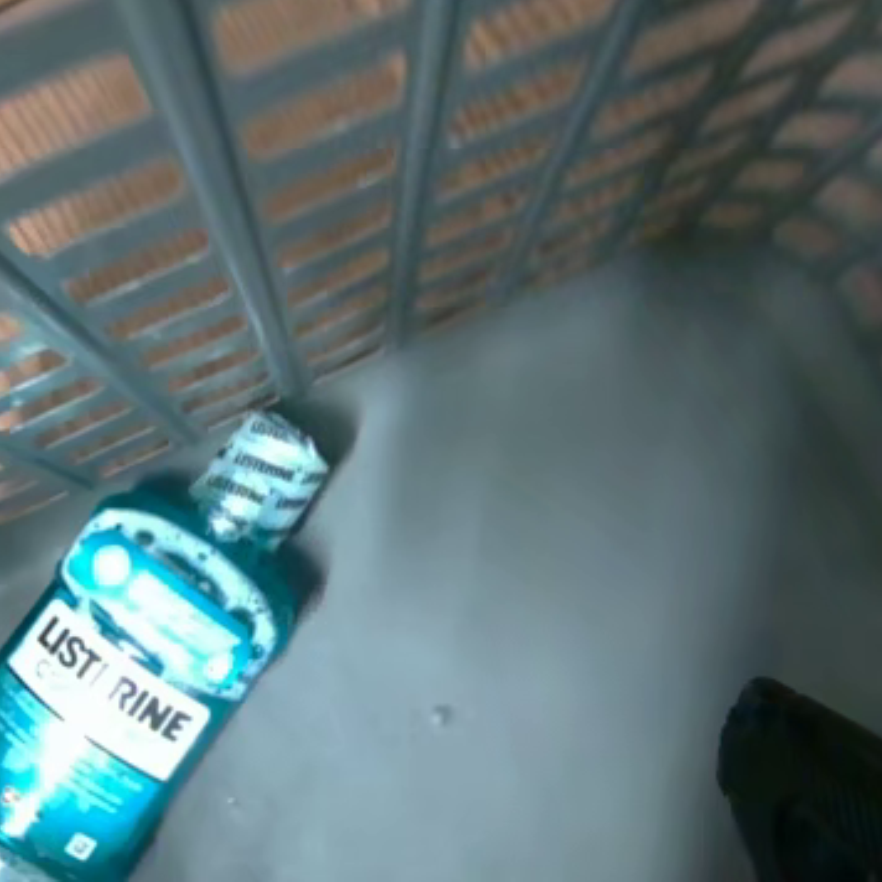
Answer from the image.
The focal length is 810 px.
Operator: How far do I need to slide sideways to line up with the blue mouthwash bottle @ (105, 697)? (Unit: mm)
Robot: Left by 65 mm
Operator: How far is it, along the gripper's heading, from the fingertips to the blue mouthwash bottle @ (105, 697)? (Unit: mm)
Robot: 103 mm
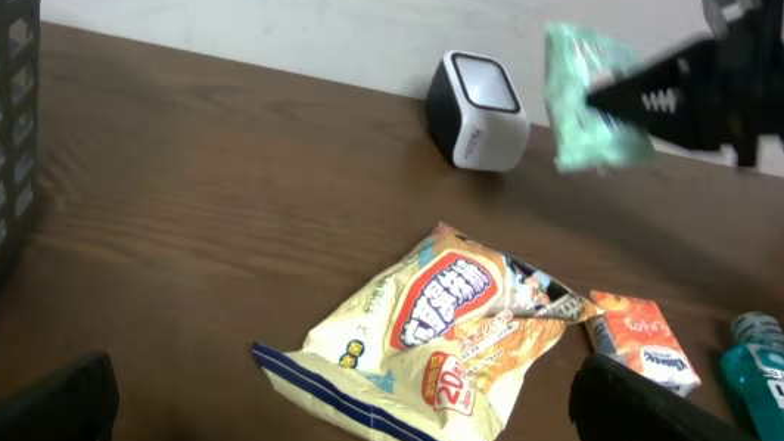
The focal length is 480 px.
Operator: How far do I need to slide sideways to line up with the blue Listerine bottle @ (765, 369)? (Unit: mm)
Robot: Right by 286 mm
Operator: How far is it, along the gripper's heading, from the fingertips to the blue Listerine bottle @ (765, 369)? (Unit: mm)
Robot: 169 mm
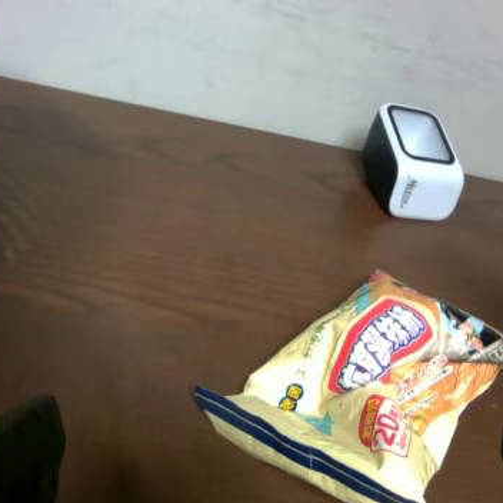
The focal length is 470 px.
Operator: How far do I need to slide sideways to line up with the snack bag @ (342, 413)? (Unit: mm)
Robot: Right by 34 mm
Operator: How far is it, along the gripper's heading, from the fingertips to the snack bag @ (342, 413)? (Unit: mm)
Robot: 119 mm
